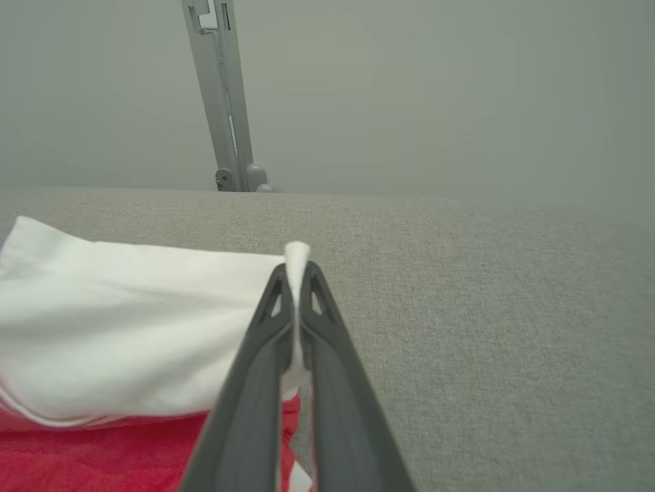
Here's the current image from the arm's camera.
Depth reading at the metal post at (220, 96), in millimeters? 529 millimetres.
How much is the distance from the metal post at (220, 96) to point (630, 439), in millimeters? 589 millimetres.
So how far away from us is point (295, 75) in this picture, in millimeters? 507 millimetres.
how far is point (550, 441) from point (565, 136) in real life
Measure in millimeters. 498 millimetres.
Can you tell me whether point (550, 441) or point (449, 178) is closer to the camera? Point (550, 441).
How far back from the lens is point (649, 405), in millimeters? 195 millimetres.
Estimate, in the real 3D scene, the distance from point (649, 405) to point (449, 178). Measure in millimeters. 449 millimetres.
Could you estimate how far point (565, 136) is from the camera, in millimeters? 530 millimetres.
